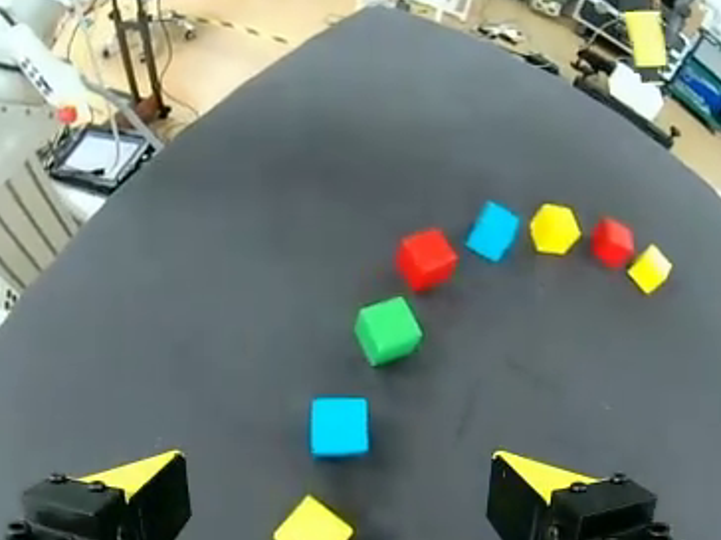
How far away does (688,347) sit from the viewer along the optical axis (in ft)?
1.071

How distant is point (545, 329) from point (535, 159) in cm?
21.0

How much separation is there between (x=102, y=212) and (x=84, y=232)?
0.078 ft

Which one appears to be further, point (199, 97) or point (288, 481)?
point (199, 97)

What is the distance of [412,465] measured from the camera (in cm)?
23.9

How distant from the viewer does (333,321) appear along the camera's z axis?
0.934 feet

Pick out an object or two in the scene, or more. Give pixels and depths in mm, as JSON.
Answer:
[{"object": "yellow cube", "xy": [315, 533], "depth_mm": 183}, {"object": "blue cube", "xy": [339, 424], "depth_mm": 219}]

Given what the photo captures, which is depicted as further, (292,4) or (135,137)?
(292,4)

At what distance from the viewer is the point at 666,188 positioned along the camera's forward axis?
1.514 feet

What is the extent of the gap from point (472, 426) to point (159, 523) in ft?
0.723

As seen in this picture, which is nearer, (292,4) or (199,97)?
(199,97)

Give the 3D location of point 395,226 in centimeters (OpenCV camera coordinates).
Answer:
(2.8, -3.5, 33.8)

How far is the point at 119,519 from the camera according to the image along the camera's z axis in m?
0.064

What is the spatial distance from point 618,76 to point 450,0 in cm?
116.6

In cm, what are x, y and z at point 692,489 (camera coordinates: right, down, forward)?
(30.1, 18.6, 24.7)

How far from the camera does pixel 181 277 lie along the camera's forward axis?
284mm

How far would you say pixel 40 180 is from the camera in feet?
1.554

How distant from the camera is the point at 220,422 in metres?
0.235
